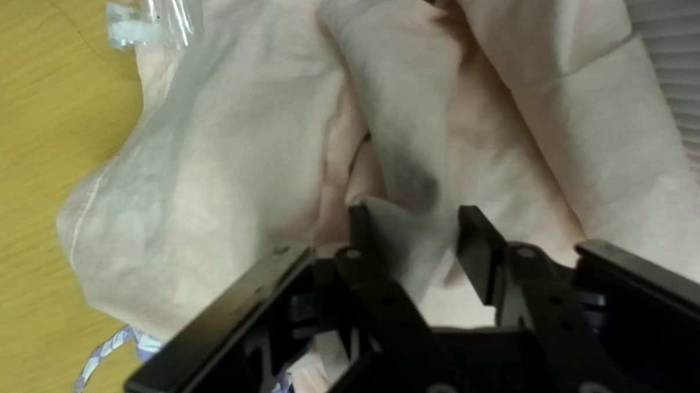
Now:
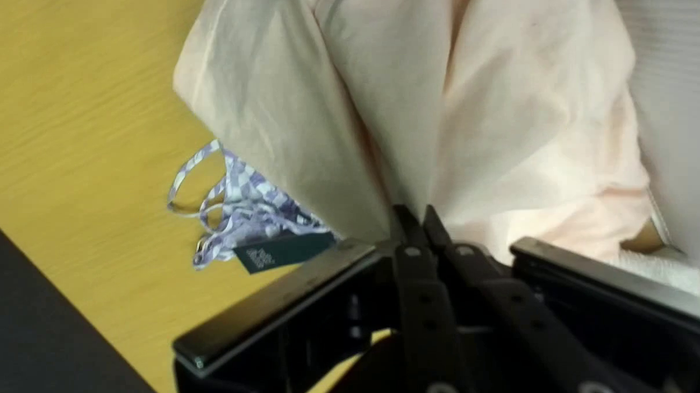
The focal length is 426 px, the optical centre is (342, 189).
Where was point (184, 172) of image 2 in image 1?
[97, 358]
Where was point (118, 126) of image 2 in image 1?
[16, 293]
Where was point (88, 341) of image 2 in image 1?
out of view
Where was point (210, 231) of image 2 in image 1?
out of view
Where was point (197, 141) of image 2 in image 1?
[120, 318]
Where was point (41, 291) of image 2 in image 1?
out of view
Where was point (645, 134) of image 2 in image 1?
out of view
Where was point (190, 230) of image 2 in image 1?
out of view
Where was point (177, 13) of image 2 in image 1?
[100, 160]
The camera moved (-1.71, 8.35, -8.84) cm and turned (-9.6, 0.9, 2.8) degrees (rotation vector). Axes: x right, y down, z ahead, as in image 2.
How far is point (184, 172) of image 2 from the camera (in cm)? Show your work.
Same point in image 1: (97, 358)
Lens distortion: small
Corrected for the turn = (97, 358) rotated by (9.6, -0.9, -2.8) degrees = (108, 292)
Disparity in y = 292 - 172 = 120 px
Pixels from centre = 292 - 189 = 103 px
Depth = (focal length × move down - pixels from centre × move ahead) / disparity = (426 × 8.35 - 103 × (-8.84)) / 120 = (3557.1 - (-910.52)) / 120 = 4467.62 / 120 = 37.2 cm
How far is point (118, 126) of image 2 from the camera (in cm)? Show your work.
Same point in image 1: (16, 293)
Lens distortion: small
Corrected for the turn = (16, 293) rotated by (9.6, -0.9, -2.8) degrees = (19, 236)
Disparity in y = 236 - 126 = 110 px
Pixels from centre = 236 - 189 = 47 px
Depth = (focal length × move down - pixels from centre × move ahead) / disparity = (426 × 8.35 - 47 × (-8.84)) / 110 = (3557.1 - (-415.48)) / 110 = 3972.58 / 110 = 36.1 cm
